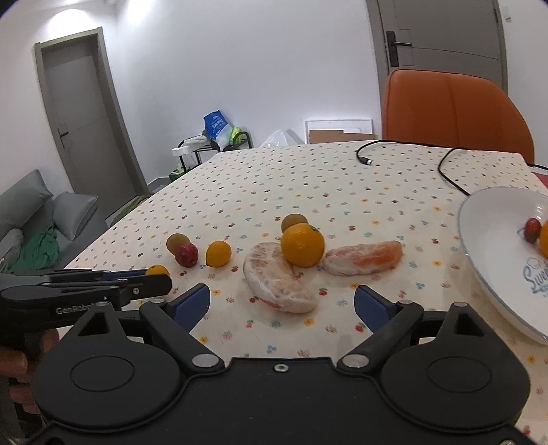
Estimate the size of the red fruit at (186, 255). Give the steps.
Real size ≈ 2.4 cm
Opposite edges: (186, 243), (186, 267)
Apparent size = 267 - 243 = 24 px
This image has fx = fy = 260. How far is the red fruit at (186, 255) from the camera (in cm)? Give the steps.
Distance from the camera = focal length * real size / apparent size = 260 * 2.4 / 24 = 26.0 cm
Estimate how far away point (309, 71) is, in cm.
146.6
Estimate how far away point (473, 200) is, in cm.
19.8
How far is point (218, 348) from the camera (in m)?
0.168
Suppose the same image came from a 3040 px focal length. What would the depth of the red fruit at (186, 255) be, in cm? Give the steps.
Distance from the camera = focal length * real size / apparent size = 3040 * 2.4 / 24 = 304.0 cm
